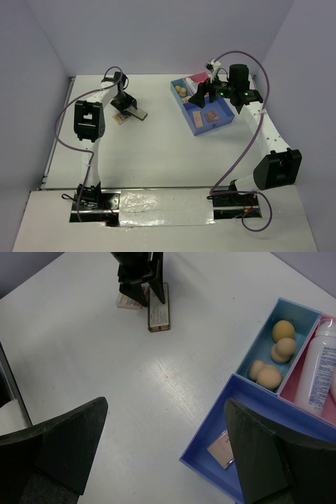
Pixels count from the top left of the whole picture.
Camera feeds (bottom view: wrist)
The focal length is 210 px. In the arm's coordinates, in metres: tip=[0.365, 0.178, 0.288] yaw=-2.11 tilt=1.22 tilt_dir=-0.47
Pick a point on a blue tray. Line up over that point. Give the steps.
Blue tray: at (210, 433)
Going straight down, the gripper lands at: (195, 432)
Offset right in the image ≈ 0.028 m
Offset up in the image ≈ -0.002 m
Image right, in the arm's axes = (cos(yaw), sin(yaw)) = (cos(-2.11), sin(-2.11)) = (-0.513, -0.858)
Image up, in the arm's axes = (-sin(yaw), cos(yaw)) = (0.858, -0.513)
Move = offset right · image right + offset up · image up = 0.028 · (-0.513, -0.858) + (-0.002) · (0.858, -0.513) = (-0.016, -0.023) m
New position = tip + move = (0.365, 0.178) + (-0.016, -0.023) = (0.349, 0.155) m
Distance to move = √((-0.016)² + (-0.023)²) = 0.028 m
Lined up before moving (within 0.02 m)? 0.028 ≥ 0.02, so no
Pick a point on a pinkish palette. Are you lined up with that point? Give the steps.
Pinkish palette: at (220, 450)
Going straight down, the gripper lands at: (195, 432)
Offset right in the image ≈ 0.045 m
Offset up in the image ≈ -0.032 m
Image right, in the arm's axes = (cos(yaw), sin(yaw)) = (cos(-2.11), sin(-2.11)) = (-0.513, -0.858)
Image up, in the arm's axes = (-sin(yaw), cos(yaw)) = (0.858, -0.513)
Move = offset right · image right + offset up · image up = 0.045 · (-0.513, -0.858) + (-0.032) · (0.858, -0.513) = (-0.051, -0.022) m
New position = tip + move = (0.365, 0.178) + (-0.051, -0.022) = (0.314, 0.156) m
Distance to move = √((-0.051)² + (-0.022)²) = 0.056 m
Lined up (within 0.02 m)? 0.056 ≥ 0.02, so no
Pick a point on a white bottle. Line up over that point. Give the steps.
White bottle: at (320, 373)
Going straight down, the gripper lands at: (195, 432)
Offset right in the image ≈ 0.205 m
Offset up in the image ≈ 0.082 m
Image right, in the arm's axes = (cos(yaw), sin(yaw)) = (cos(-2.11), sin(-2.11)) = (-0.513, -0.858)
Image up, in the arm's axes = (-sin(yaw), cos(yaw)) = (0.858, -0.513)
Move = offset right · image right + offset up · image up = 0.205 · (-0.513, -0.858) + 0.082 · (0.858, -0.513) = (-0.035, -0.218) m
New position = tip + move = (0.365, 0.178) + (-0.035, -0.218) = (0.330, -0.040) m
Distance to move = √((-0.035)² + (-0.218)²) = 0.221 m
Lined up before moving (within 0.02 m)? 0.221 ≥ 0.02, so no
